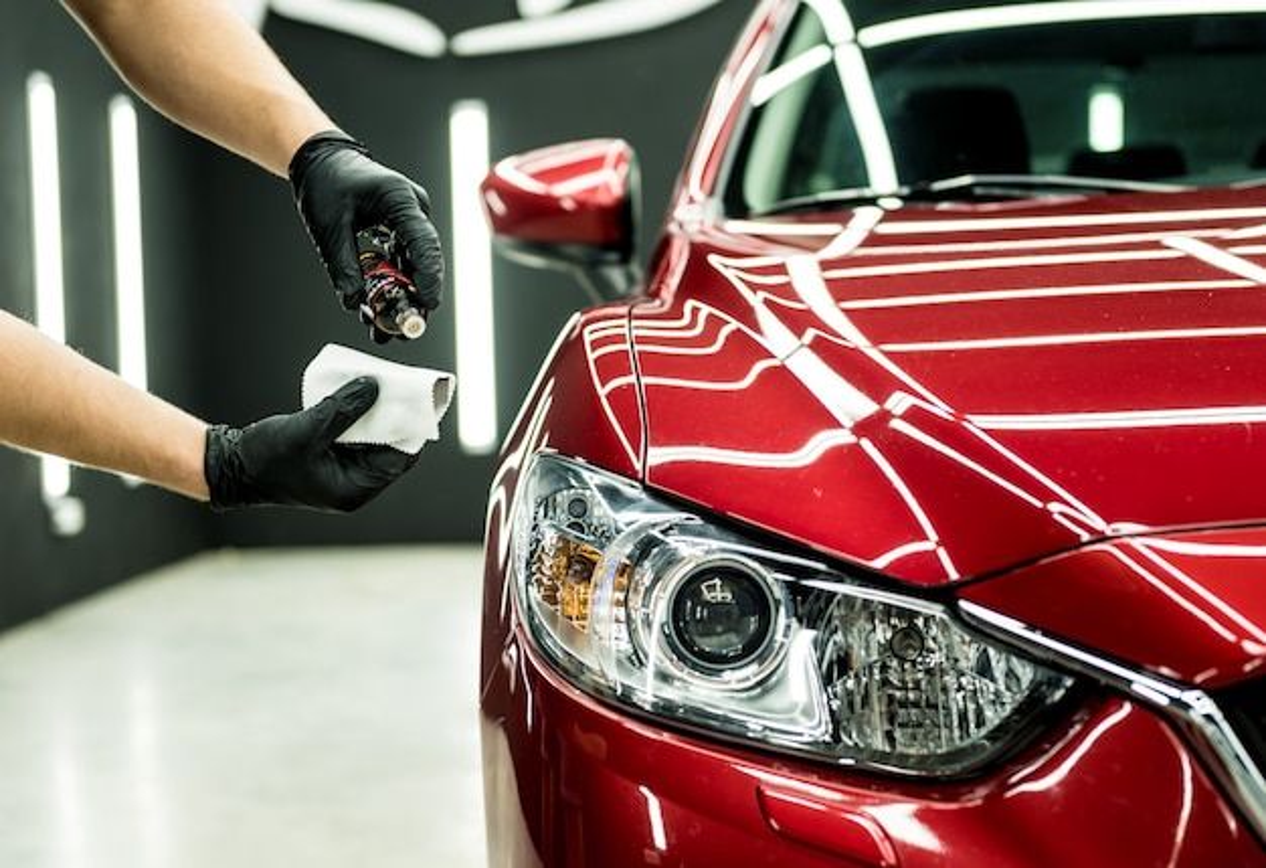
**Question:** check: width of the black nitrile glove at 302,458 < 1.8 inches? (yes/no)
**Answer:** no

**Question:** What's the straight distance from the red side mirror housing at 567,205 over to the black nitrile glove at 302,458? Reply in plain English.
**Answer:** As the crow flies, the red side mirror housing at 567,205 to the black nitrile glove at 302,458 is 86.8 centimeters.

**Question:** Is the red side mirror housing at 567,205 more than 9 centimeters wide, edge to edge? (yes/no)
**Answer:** yes

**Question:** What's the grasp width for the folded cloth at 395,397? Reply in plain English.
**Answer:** The real width of the folded cloth at 395,397 is roughly 8.8 centimeters.

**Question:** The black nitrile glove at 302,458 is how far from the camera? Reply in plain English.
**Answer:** The black nitrile glove at 302,458 has a depth from the camera of 282.5 centimeters.

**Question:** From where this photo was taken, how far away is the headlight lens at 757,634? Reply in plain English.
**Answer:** The distance between the lens and the headlight lens at 757,634 is 232.9 centimeters.

